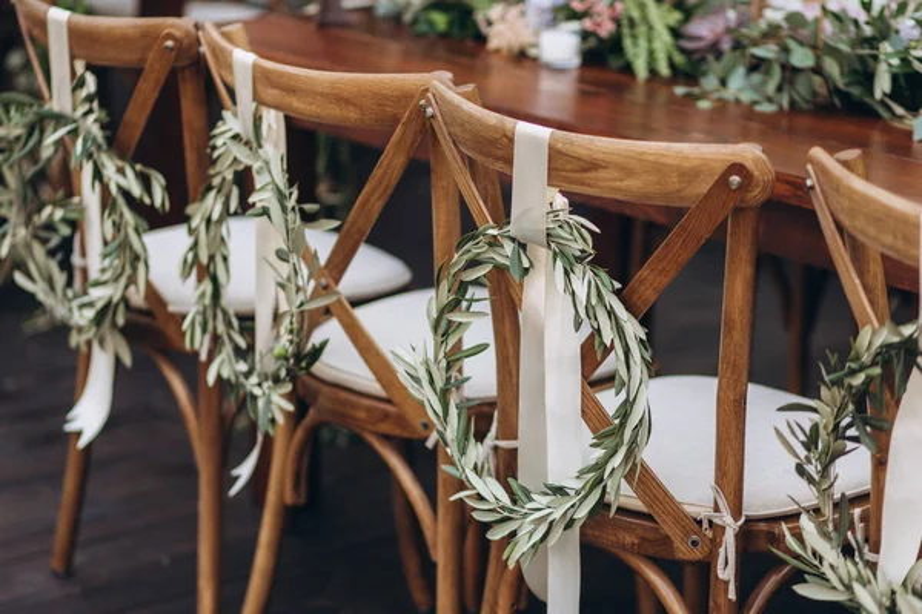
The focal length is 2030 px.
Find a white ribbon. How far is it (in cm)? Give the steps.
Pixel: (547, 370)
Edges: (529, 126), (561, 610)
Apparent span = √((561 - 529)² + (610 - 126)²) = 485 px
True span ≈ 56.4 cm
Distance from the camera = focal length · true span / apparent span = 2030 · 56.4 / 485 = 236.1 cm
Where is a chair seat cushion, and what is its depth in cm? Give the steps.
Pixel: (404, 335)
Edges: (315, 338), (613, 363)
Apparent span = √((613 - 315)² + (363 - 338)²) = 299 px
True span ≈ 42.5 cm
Distance from the camera = focal length · true span / apparent span = 2030 · 42.5 / 299 = 288.5 cm
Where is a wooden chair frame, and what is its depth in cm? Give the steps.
Pixel: (862, 261)
Edges: (853, 151), (878, 550)
Apparent span = √((878 - 853)² + (550 - 151)²) = 400 px
True span ≈ 41.7 cm
Distance from the camera = focal length · true span / apparent span = 2030 · 41.7 / 400 = 211.6 cm
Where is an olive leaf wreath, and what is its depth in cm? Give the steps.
Pixel: (454, 412)
Edges: (506, 221), (527, 562)
Apparent span = √((527 - 506)² + (562 - 221)²) = 342 px
True span ≈ 39.6 cm
Distance from the camera = focal length · true span / apparent span = 2030 · 39.6 / 342 = 235.1 cm
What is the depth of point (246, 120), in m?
2.76
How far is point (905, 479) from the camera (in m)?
2.12
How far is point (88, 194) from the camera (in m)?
3.06
